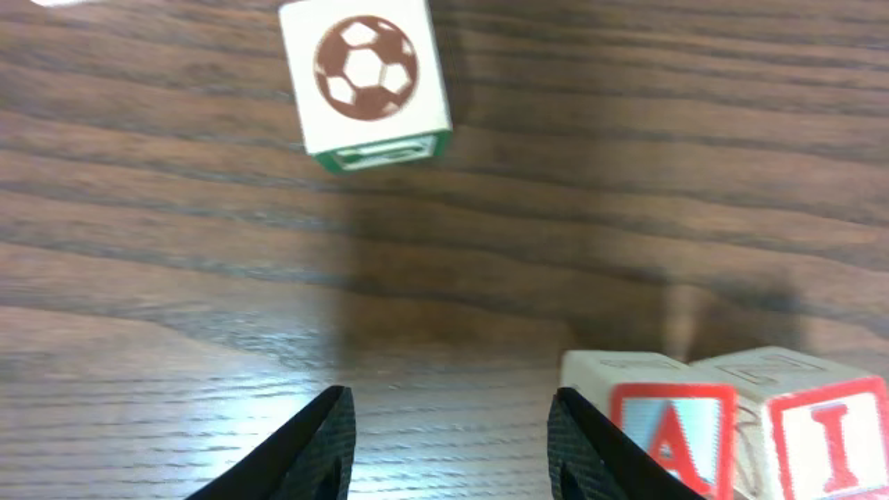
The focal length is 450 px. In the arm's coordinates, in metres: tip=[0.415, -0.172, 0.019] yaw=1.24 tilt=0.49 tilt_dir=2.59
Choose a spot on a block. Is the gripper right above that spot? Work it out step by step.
Block: pixel (810, 445)
Going straight down, the gripper lands at: (432, 376)
Offset right in the image ≈ 0.082 m
Offset up in the image ≈ -0.009 m
Image right, in the arm's axes = (cos(yaw), sin(yaw)) = (cos(1.24), sin(1.24)) = (0.325, 0.946)
Image up, in the arm's axes = (-sin(yaw), cos(yaw)) = (-0.946, 0.325)
Move = offset right × image right + offset up × image up = 0.082 × (0.325, 0.946) + (-0.009) × (-0.946, 0.325) = (0.035, 0.075) m
Target = tip + move = (0.415, -0.172) + (0.035, 0.075) = (0.450, -0.097) m
Distance to move = √(0.035² + 0.075²) = 0.083 m
Lined up (within 0.02 m)? 0.083 ≥ 0.02, so no
